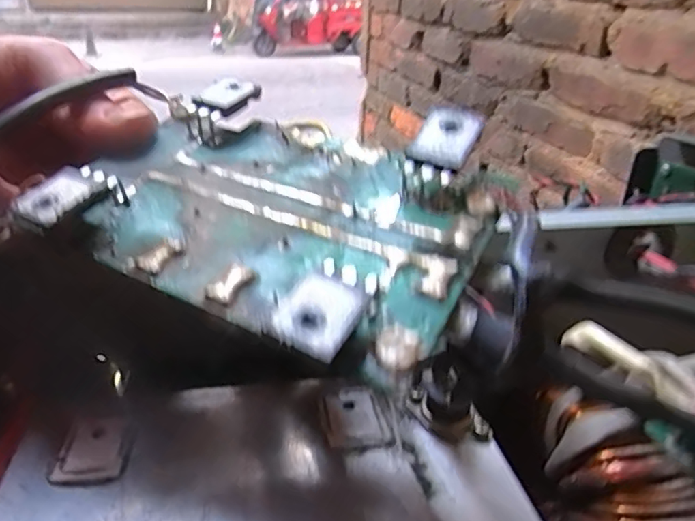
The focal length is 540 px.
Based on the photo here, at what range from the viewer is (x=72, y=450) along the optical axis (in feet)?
0.527

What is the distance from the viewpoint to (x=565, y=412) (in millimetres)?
210

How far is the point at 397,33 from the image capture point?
52.73 inches

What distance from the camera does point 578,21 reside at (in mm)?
749

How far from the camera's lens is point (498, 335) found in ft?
0.442

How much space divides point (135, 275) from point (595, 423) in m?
0.164

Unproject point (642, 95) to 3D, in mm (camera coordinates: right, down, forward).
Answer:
(354, -200, 671)

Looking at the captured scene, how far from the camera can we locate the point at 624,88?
0.695 m

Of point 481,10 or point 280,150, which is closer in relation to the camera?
point 280,150

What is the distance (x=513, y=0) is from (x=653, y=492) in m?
0.881

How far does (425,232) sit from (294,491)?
8.2 centimetres

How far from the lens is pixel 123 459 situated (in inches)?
6.30

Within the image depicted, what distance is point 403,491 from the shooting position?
6.19 inches

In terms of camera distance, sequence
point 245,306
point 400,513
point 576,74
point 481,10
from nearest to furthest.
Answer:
point 245,306, point 400,513, point 576,74, point 481,10

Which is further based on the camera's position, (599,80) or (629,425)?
(599,80)

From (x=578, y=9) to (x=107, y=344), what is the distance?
0.769 metres

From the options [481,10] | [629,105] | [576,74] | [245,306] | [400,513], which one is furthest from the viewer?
[481,10]

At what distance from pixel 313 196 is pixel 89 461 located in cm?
10.5

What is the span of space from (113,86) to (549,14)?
781 mm

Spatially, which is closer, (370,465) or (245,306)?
(245,306)

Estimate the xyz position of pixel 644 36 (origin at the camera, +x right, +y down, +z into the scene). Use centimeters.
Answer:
(34.5, -26.2, 64.9)

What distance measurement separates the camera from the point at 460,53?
3.450ft

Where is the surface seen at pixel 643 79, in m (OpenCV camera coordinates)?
(0.352, -0.217, 0.666)
